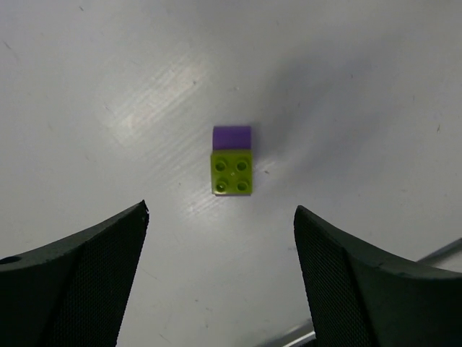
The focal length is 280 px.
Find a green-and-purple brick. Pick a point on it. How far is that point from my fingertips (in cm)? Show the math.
Where the fingertips would meet: at (218, 209), depth ≈ 14.9 cm
Green-and-purple brick: at (231, 161), depth ≈ 21.4 cm
Ahead = object depth − fingertip depth = 21.4 − 14.9 = 6.5 cm
Right of the fingertips ≈ 0.7 cm
Down from the fingertips ≈ -2.8 cm
Total distance = √(ahead² + right² + down²) = √(6.5² + 0.7² + (-2.8)²) = 7.1 cm
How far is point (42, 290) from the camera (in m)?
0.067
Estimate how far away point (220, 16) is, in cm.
21.5
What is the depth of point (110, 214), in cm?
27.5
